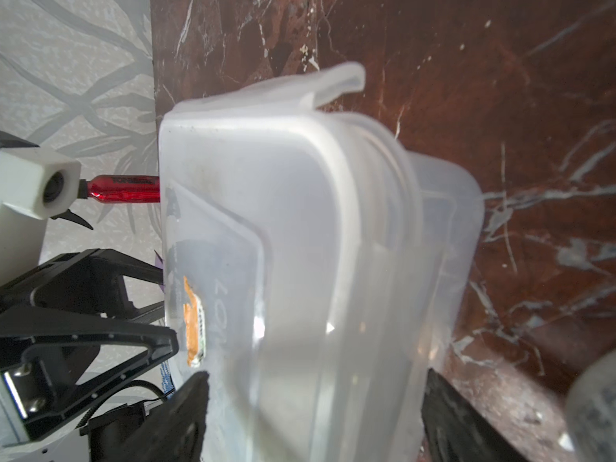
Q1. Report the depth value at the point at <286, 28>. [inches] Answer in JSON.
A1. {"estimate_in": 7.4}

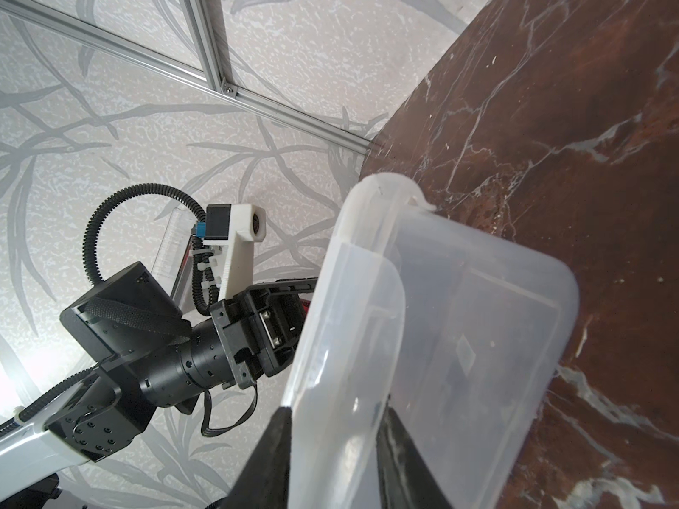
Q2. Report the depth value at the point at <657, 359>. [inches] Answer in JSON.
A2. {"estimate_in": 4.6}

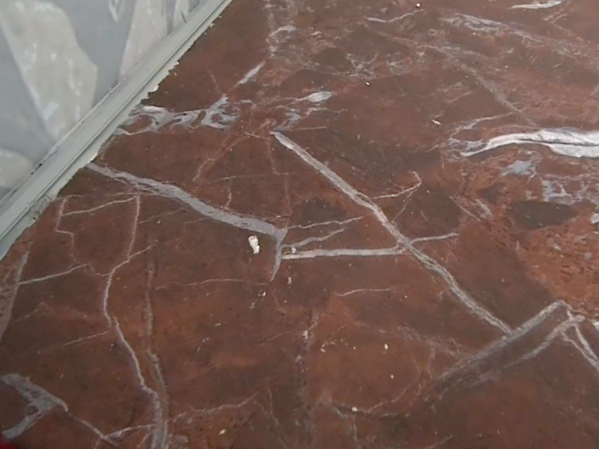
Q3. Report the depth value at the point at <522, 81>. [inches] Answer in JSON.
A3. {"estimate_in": 10.2}

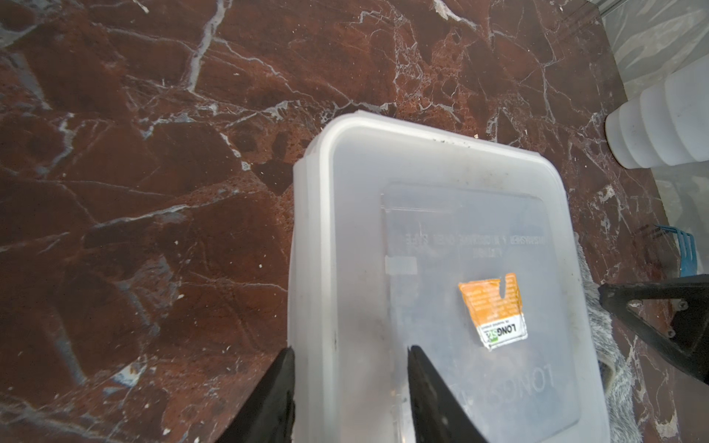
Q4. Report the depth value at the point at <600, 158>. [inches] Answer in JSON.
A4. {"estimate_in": 14.7}

